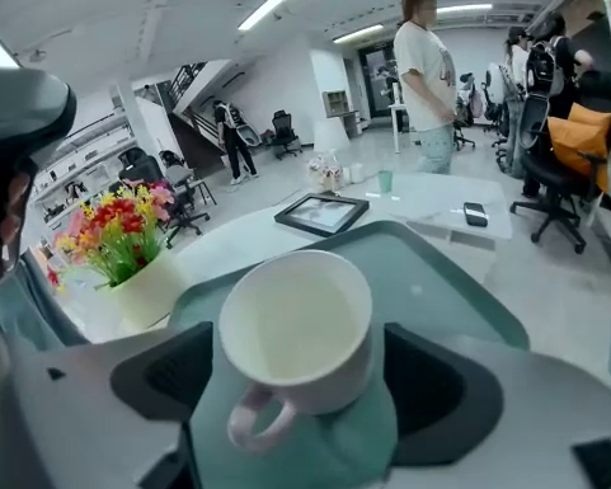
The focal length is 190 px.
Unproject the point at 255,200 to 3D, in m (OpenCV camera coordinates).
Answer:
(-0.661, -0.594, 2.471)

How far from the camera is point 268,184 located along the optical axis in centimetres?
288.6

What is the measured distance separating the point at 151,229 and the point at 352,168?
3.307 feet

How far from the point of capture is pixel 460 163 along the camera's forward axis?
207.0 centimetres

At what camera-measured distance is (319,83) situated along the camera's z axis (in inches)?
139.06

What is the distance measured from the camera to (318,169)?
3.063 feet

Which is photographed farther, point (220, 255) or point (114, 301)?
point (220, 255)

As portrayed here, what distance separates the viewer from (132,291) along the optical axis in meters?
0.194

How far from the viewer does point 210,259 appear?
1.086ft

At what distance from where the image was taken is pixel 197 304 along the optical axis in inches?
9.40

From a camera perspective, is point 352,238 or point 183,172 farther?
point 183,172

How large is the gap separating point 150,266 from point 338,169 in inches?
33.96

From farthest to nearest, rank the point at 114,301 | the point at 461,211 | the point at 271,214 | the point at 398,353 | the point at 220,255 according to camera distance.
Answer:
1. the point at 461,211
2. the point at 271,214
3. the point at 220,255
4. the point at 114,301
5. the point at 398,353

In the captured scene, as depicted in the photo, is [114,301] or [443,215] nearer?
[114,301]

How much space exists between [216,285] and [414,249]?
0.271 meters

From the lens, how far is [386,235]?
10.47 inches

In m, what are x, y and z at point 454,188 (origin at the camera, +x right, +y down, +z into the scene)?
(0.708, -0.252, 0.775)

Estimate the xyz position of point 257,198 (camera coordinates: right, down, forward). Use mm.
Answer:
(-654, -622, 2513)

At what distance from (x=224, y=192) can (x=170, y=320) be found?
10.906ft

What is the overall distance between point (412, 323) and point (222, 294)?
8.97 inches

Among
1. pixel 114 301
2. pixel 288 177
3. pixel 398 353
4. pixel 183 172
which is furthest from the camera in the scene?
pixel 288 177

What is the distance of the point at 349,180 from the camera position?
1.039 m

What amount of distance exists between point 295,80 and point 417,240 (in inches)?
202.54
